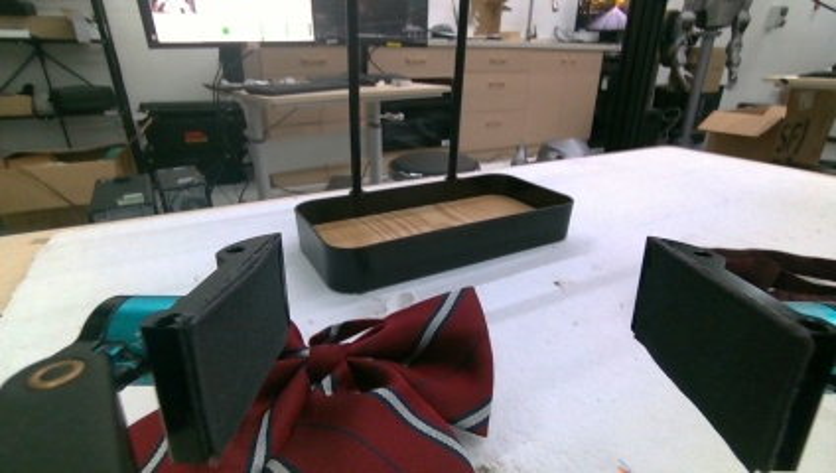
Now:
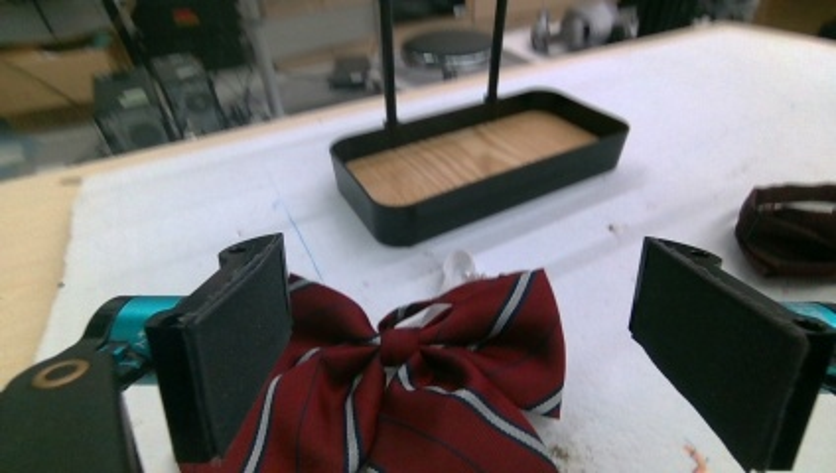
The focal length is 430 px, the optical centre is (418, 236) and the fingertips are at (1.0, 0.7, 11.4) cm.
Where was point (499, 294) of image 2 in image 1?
[429, 309]
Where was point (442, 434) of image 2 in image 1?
[354, 428]
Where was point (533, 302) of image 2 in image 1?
[460, 315]
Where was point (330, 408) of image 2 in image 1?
[247, 420]
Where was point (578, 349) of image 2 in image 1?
[516, 380]
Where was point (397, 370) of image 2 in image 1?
[322, 379]
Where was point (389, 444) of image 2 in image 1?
[300, 443]
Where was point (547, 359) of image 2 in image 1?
[474, 373]
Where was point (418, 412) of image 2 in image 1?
[335, 412]
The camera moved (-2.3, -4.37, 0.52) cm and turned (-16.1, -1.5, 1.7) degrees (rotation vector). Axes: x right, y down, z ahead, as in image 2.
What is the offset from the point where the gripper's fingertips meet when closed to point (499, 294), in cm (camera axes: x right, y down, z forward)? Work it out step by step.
Match in image 1: (429, 309)
Lens distortion: small
Without the rotation = (429, 309) rotated by (16.1, 1.5, -1.7) degrees = (441, 187)
Parallax in y = 187 - 294 = -107 px
Pixels from centre = 187 - 236 = -49 px
Depth = (focal length · move down - pixels from centre · move ahead) / parallax = (430 · (-4.37) - (-49) · 0.52) / (-107) = (-1879.1 - (-25.48)) / (-107) = -1853.62 / (-107) = 17.3 cm
Right of the camera = (x - centre x) · depth / focal length = (499 - 418) · 17.3 / 430 = 3.3 cm
Down from the camera = (y - centre y) · depth / focal length = (294 - 236) · 17.3 / 430 = 2.3 cm
From the fingertips = (right, down, depth) - fingertips = (3.3, 2.3, 17.3) - (1.0, 0.7, 11.4) = (2.3, 1.6, 5.9) cm
Between the fingers? no
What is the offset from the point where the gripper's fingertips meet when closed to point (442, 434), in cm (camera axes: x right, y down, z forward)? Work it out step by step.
Match in image 1: (354, 428)
Lens distortion: small
Without the rotation = (354, 428) rotated by (16.1, 1.5, -1.7) degrees = (374, 297)
Parallax in y = 297 - 434 = -137 px
Pixels from centre = 297 - 236 = 61 px
Depth = (focal length · move down - pixels from centre · move ahead) / parallax = (430 · (-4.37) - 61 · 0.52) / (-137) = (-1879.1 - 31.72) / (-137) = -1910.82 / (-137) = 13.9 cm
Right of the camera = (x - centre x) · depth / focal length = (442 - 418) · 13.9 / 430 = 0.8 cm
Down from the camera = (y - centre y) · depth / focal length = (434 - 236) · 13.9 / 430 = 6.4 cm
From the fingertips = (right, down, depth) - fingertips = (0.8, 6.4, 13.9) - (1.0, 0.7, 11.4) = (-0.2, 5.7, 2.5) cm
Between the fingers? no
